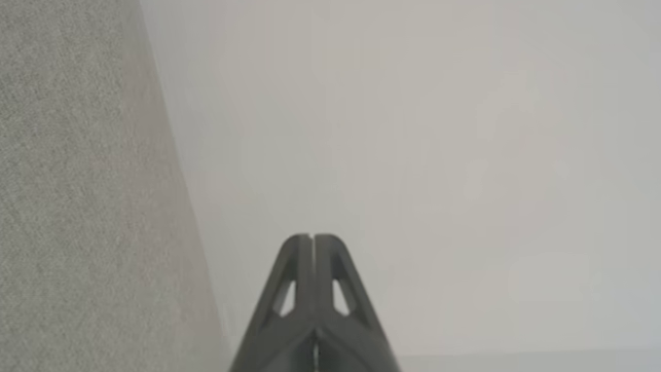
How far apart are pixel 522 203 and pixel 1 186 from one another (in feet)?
1.823

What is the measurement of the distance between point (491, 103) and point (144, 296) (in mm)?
405

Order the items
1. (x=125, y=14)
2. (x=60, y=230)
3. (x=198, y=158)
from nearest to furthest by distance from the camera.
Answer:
1. (x=60, y=230)
2. (x=125, y=14)
3. (x=198, y=158)

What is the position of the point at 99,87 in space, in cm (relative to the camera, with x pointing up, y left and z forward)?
(5.6, 13.2, 28.0)

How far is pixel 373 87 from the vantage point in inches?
21.76

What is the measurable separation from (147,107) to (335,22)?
24.7 centimetres

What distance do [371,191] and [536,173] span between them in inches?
7.61

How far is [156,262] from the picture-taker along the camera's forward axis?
1.141ft

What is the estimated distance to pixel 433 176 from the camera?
0.606 m

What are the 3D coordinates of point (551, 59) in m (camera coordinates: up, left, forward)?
(0.131, -0.226, 0.518)

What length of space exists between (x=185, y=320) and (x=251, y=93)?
0.273m

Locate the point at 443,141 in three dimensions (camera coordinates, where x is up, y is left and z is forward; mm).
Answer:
(51, -128, 580)

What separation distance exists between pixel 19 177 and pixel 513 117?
48.8cm

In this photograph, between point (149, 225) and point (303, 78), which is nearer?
point (149, 225)

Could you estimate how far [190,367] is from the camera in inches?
15.93

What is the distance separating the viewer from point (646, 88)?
523 mm

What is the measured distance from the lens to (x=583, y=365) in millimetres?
779

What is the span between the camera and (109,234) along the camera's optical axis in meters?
0.280

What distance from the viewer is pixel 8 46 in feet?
0.665

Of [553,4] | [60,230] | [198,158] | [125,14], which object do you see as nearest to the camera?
[60,230]

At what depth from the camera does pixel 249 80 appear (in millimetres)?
562

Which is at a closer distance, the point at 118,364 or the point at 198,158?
the point at 118,364
